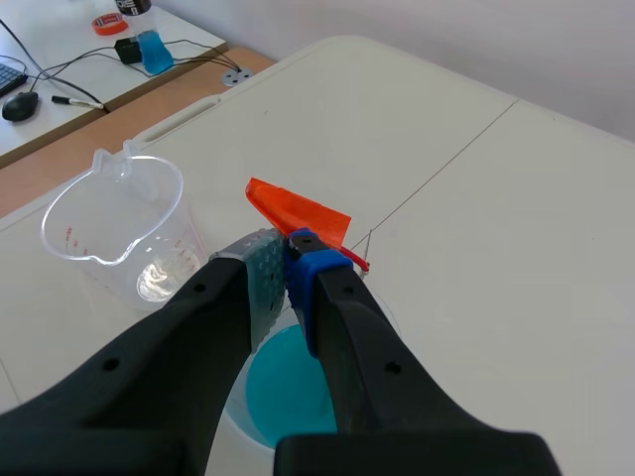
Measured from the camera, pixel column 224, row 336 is 0.092 meters away.
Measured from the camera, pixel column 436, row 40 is 0.611 meters away.
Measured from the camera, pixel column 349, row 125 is 0.429 meters away.
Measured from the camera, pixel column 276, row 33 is 0.868 meters away.
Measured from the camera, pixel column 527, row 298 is 0.293 meters away.
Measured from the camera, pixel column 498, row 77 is 0.578 meters away.
